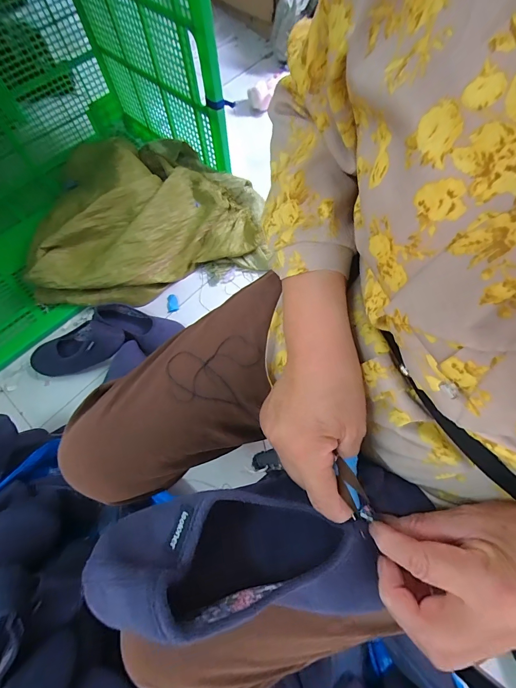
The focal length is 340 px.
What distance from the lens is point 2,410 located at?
32.57 inches

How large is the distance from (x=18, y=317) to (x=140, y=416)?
32.89 inches

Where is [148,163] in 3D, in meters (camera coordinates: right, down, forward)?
(-0.321, -0.527, 1.004)

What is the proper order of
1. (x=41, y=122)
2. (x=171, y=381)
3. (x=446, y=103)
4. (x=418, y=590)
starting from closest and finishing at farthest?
1. (x=446, y=103)
2. (x=418, y=590)
3. (x=171, y=381)
4. (x=41, y=122)

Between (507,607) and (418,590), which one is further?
(418,590)

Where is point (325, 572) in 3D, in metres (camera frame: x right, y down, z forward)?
(0.045, 0.152, 0.229)

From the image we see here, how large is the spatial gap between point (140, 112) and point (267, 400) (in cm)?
128.1

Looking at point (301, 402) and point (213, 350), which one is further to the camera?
point (213, 350)

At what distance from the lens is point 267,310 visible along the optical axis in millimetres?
356

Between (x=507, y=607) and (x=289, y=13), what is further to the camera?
(x=289, y=13)

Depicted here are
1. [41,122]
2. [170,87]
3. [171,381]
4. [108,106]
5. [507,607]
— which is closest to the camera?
[507,607]

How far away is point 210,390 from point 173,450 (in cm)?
6.6

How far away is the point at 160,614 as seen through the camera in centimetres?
19.0

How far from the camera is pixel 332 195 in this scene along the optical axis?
26.8cm

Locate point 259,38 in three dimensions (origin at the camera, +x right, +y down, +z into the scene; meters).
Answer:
(0.006, -1.387, 1.559)

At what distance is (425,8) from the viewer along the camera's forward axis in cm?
15.6

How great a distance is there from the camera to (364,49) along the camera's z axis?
0.175 meters

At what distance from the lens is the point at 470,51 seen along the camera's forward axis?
0.148 m

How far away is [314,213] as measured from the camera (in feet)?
0.888

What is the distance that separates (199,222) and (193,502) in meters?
0.868

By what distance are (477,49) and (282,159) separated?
16.0 centimetres

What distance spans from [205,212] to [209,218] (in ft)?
0.096

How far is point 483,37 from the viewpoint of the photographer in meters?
0.144
